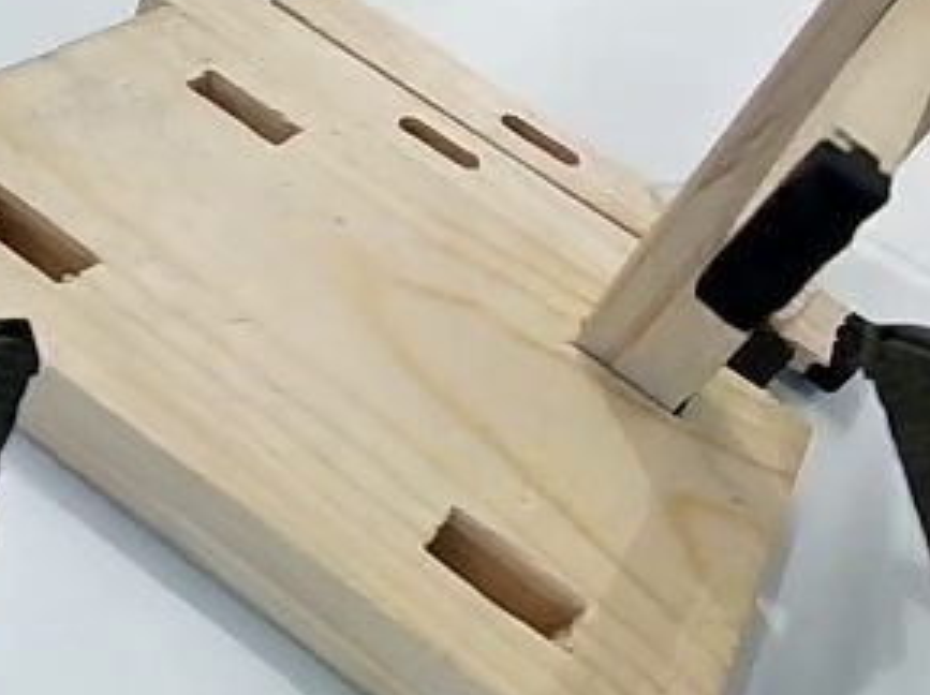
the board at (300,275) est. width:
9 in
